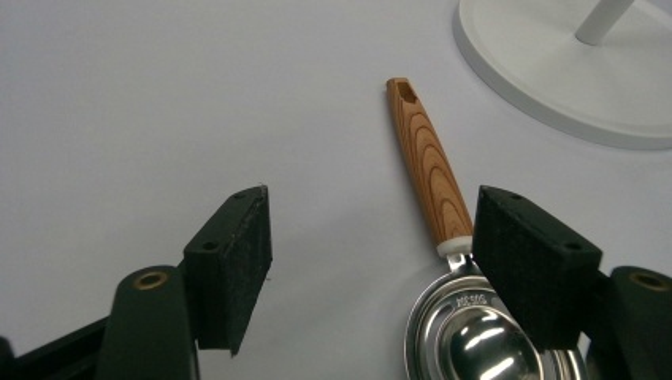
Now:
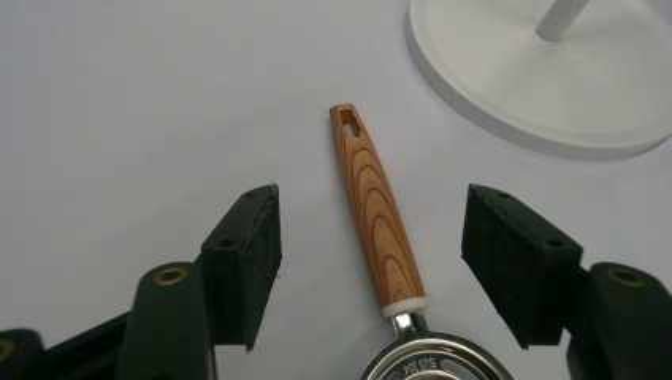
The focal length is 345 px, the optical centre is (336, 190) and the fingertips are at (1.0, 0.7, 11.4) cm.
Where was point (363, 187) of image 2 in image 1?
[420, 143]
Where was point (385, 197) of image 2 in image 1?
[440, 152]
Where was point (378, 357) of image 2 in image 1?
[431, 288]
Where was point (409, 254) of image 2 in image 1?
[461, 199]
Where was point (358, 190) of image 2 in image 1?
[416, 146]
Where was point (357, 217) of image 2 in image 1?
[414, 168]
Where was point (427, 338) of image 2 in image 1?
[479, 274]
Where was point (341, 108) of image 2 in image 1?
[398, 80]
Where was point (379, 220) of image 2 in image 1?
[436, 171]
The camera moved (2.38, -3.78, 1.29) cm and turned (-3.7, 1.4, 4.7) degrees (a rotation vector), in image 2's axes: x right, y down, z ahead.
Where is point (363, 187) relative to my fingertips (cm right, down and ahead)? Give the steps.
Same point in image 1: (420, 143)
Lens distortion: small
Without the rotation = (420, 143) rotated by (3.7, -1.4, -4.7) degrees = (407, 114)
Parallax in y = 114 - 187 = -73 px
Pixels from centre = 114 - 190 = -76 px
Depth = (focal length * move down - pixels from centre * move ahead) / parallax = (345 * (-3.78) - (-76) * 1.29) / (-73) = (-1304.1 - (-98.04)) / (-73) = -1206.06 / (-73) = 16.5 cm
Right of the camera = (x - centre x) * depth / focal length = (363 - 336) * 16.5 / 345 = 1.3 cm
Down from the camera = (y - centre y) * depth / focal length = (187 - 190) * 16.5 / 345 = -0.1 cm
From the fingertips = (right, down, depth) - fingertips = (1.3, -0.1, 16.5) - (1.0, 0.7, 11.4) = (0.3, -0.8, 5.1) cm
If I closed now, would that point be between the fingertips? no
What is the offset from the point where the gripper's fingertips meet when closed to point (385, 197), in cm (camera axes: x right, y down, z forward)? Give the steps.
Same point in image 1: (440, 152)
Lens distortion: small
Without the rotation = (440, 152) rotated by (3.7, -1.4, -4.7) degrees = (427, 122)
Parallax in y = 122 - 197 = -75 px
Pixels from centre = 122 - 190 = -68 px
Depth = (focal length * move down - pixels from centre * move ahead) / parallax = (345 * (-3.78) - (-68) * 1.29) / (-75) = (-1304.1 - (-87.72)) / (-75) = -1216.38 / (-75) = 16.2 cm
Right of the camera = (x - centre x) * depth / focal length = (385 - 336) * 16.2 / 345 = 2.3 cm
Down from the camera = (y - centre y) * depth / focal length = (197 - 190) * 16.2 / 345 = 0.3 cm
From the fingertips = (right, down, depth) - fingertips = (2.3, 0.3, 16.2) - (1.0, 0.7, 11.4) = (1.3, -0.4, 4.8) cm
If I closed now, would that point be between the fingertips? no
